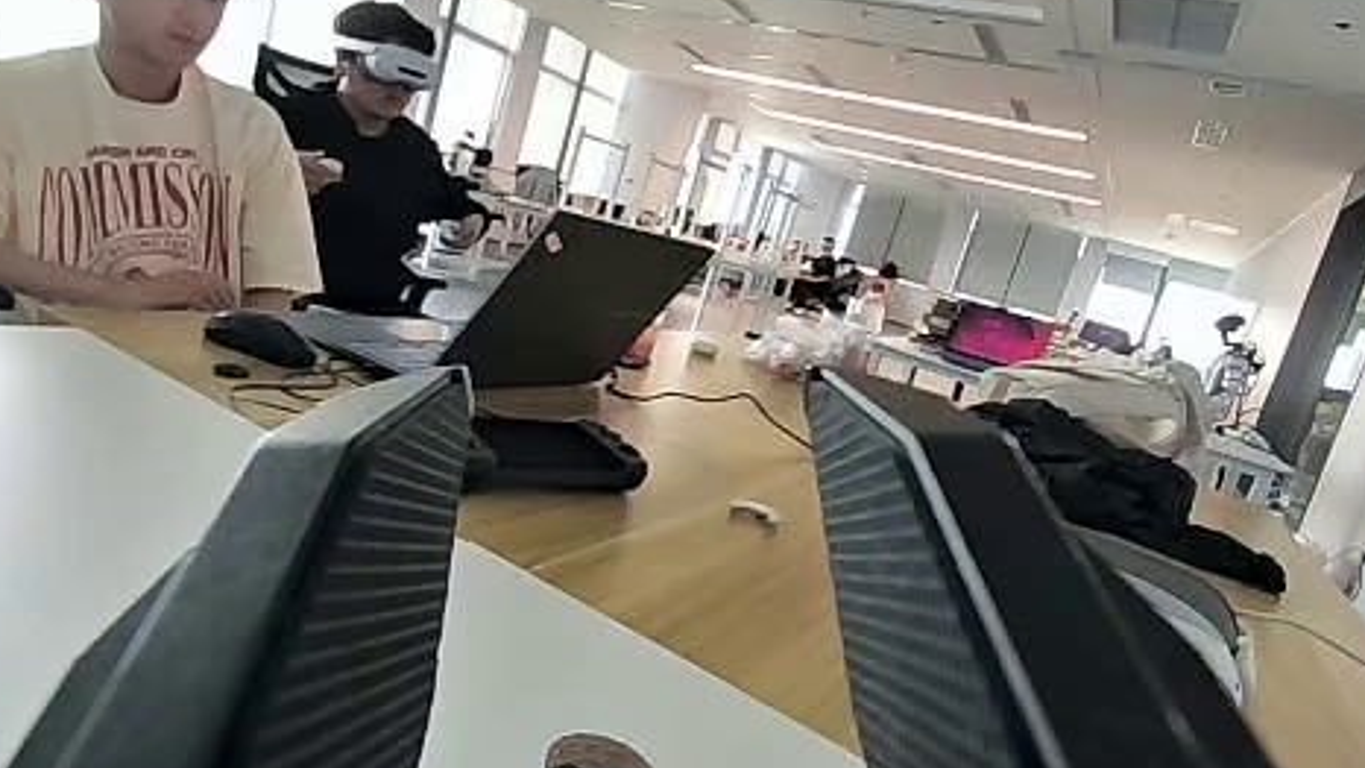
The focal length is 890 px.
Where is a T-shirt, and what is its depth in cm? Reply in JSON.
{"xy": [106, 183], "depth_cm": 102.4}
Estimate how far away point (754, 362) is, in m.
1.484
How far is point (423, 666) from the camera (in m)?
0.082
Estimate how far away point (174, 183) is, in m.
1.057
